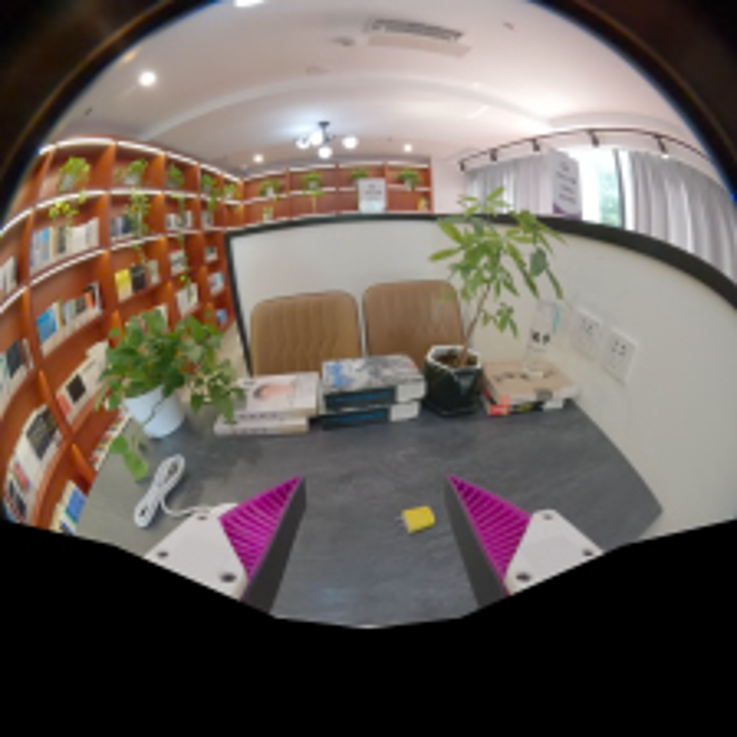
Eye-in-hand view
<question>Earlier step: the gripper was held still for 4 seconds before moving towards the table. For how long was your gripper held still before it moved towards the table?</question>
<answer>4 seconds</answer>
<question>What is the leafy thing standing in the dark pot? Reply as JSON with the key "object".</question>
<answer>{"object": "plant"}</answer>
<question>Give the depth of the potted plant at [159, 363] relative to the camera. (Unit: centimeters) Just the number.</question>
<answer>47.2</answer>
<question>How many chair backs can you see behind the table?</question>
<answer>Two chair backs</answer>
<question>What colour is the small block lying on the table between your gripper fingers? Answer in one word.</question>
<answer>Yellow</answer>
